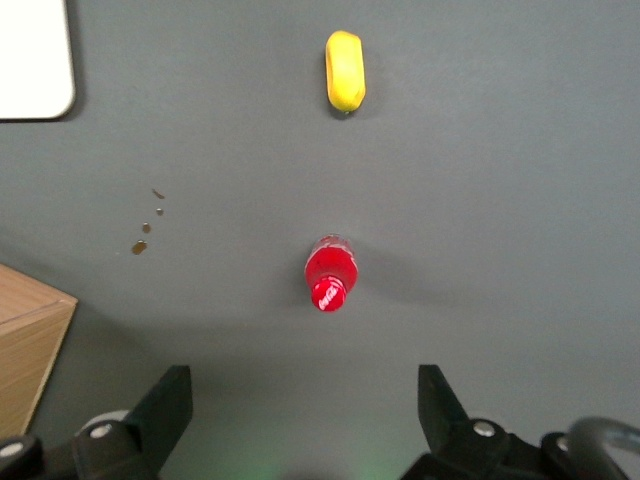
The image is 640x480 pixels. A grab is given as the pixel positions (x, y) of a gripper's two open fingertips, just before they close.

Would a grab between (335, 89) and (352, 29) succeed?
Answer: No

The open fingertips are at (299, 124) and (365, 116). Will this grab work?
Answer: No

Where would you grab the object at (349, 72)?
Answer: [[319, 77], [371, 73]]

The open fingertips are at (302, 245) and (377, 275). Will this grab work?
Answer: No

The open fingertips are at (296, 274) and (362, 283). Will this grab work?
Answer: Yes

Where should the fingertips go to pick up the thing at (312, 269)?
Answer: [[294, 265], [368, 295]]

